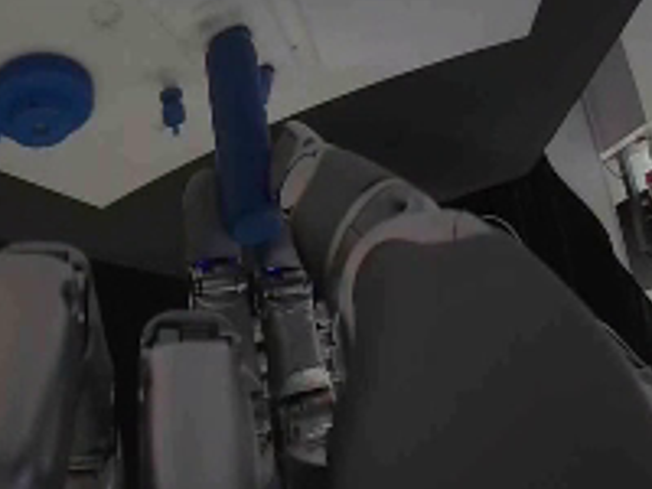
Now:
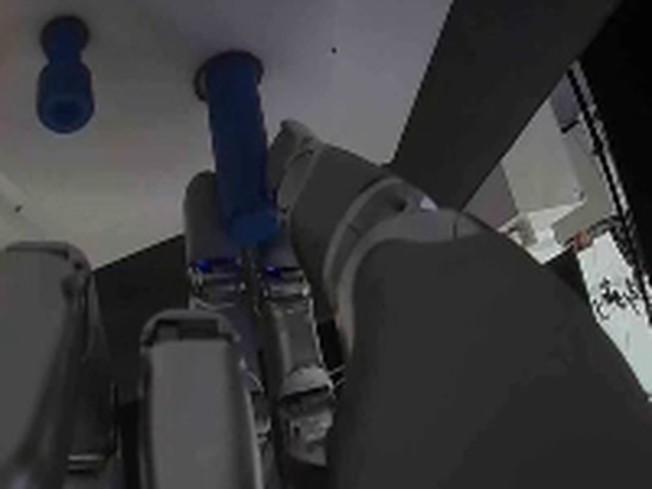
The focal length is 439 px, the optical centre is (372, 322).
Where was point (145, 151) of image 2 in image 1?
[383, 15]
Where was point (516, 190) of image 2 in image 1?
[644, 96]
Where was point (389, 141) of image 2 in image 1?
[529, 22]
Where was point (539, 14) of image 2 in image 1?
out of view
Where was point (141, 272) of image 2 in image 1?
[348, 112]
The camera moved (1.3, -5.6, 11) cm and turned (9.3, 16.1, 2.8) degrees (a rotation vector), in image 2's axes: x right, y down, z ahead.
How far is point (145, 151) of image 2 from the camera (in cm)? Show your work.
Same point in image 1: (383, 15)
Lens distortion: too large to triangulate
Estimated depth ≈ 14.0 cm
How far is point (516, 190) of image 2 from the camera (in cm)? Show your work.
Same point in image 1: (644, 96)
Lens distortion: too large to triangulate
Estimated depth ≈ 154.9 cm
